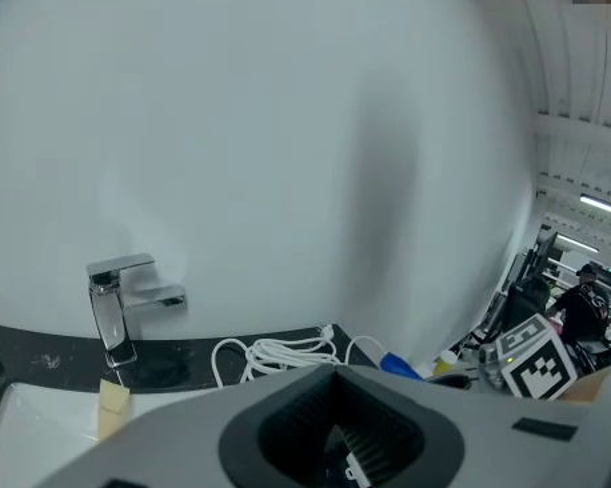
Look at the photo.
the surface at (374, 278) depth estimate: 29 in
the surface at (211, 184) z-depth: 16 in
the surface at (164, 144) z-depth: 14 in
distance from camera to the surface at (498, 379): 4 in
viewer distance to the surface at (299, 228): 21 in
the surface at (251, 159) camera range: 17 in
